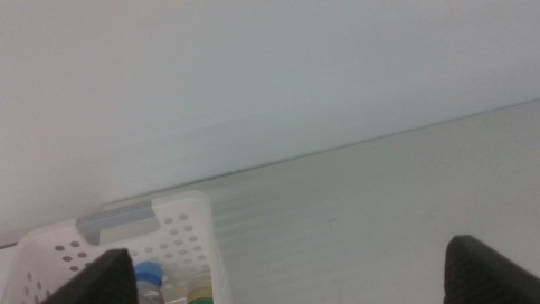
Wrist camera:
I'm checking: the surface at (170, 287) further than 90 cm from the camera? no
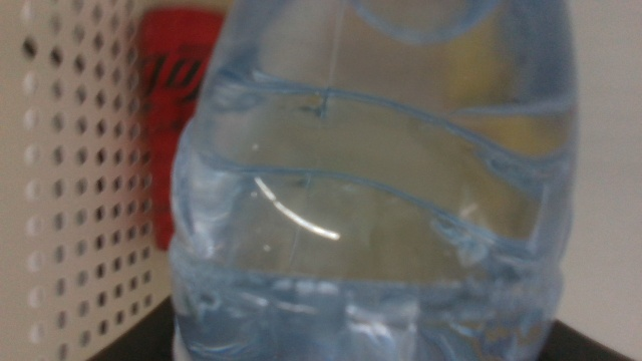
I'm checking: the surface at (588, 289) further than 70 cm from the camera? no
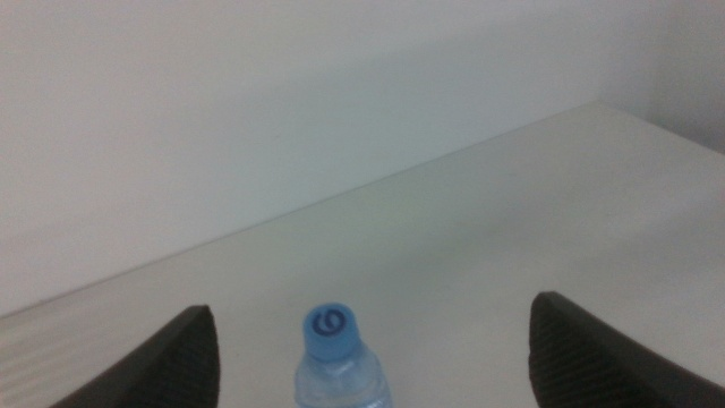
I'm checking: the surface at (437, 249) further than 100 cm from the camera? no
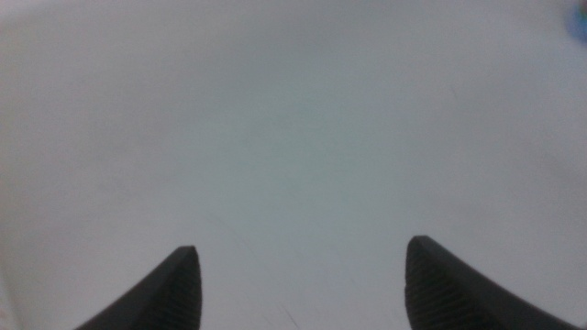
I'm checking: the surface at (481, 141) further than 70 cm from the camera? no
